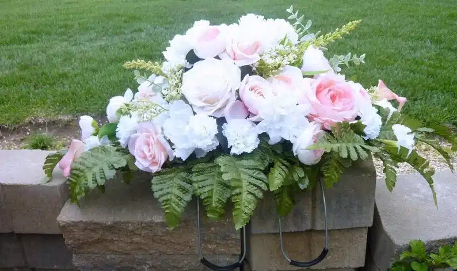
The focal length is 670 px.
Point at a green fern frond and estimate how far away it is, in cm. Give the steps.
Pixel: (243, 185)
Edge pixels: (239, 157), (247, 222)
Size in the image = sqrt((247 - 239)^2 + (222 - 157)^2) = 65 px
Actual size ≈ 10.2 cm
Distance from the camera = focal length * actual size / size in the image = 670 * 10.2 / 65 = 105.1 cm
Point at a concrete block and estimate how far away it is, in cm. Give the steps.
Pixel: (140, 226)
Edge pixels: (59, 216), (239, 238)
Size in the image = sqrt((239 - 59)^2 + (238 - 216)^2) = 181 px
Actual size ≈ 31.3 cm
Distance from the camera = focal length * actual size / size in the image = 670 * 31.3 / 181 = 115.9 cm
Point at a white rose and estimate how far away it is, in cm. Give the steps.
Pixel: (211, 86)
Edge pixels: (191, 104), (235, 65)
Size in the image = sqrt((235 - 191)^2 + (104 - 65)^2) = 59 px
Actual size ≈ 9.5 cm
Distance from the camera = focal length * actual size / size in the image = 670 * 9.5 / 59 = 107.9 cm
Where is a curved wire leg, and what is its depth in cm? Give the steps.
Pixel: (326, 240)
Edge pixels: (299, 266), (322, 182)
Size in the image = sqrt((322 - 299)^2 + (266 - 182)^2) = 87 px
Actual size ≈ 14.5 cm
Distance from the camera = focal length * actual size / size in the image = 670 * 14.5 / 87 = 111.7 cm
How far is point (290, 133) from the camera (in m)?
1.06
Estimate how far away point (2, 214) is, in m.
1.34
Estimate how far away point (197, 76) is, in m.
1.09
